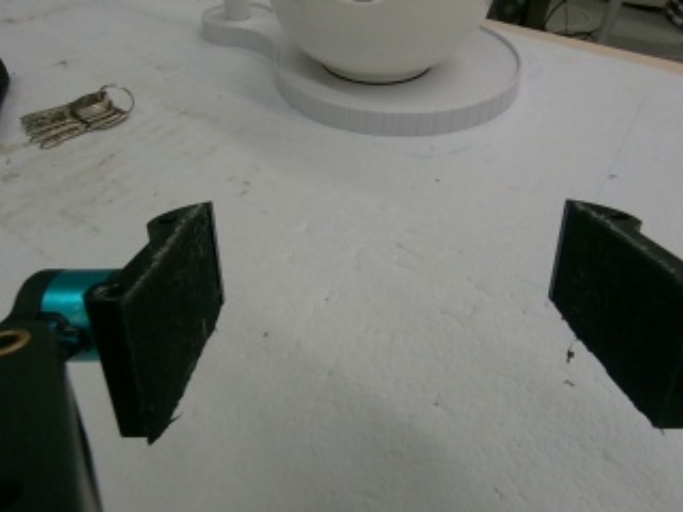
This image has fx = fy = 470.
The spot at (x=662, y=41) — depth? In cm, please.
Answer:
That's 188.1 cm.
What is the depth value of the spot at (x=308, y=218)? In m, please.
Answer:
Roughly 0.219 m.
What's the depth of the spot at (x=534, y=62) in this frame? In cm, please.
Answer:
The spot at (x=534, y=62) sits about 33.5 cm away.
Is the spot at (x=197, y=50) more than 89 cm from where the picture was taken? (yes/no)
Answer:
no
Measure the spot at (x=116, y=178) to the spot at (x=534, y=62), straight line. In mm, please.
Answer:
292 mm
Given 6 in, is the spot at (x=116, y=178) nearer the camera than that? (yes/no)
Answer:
no
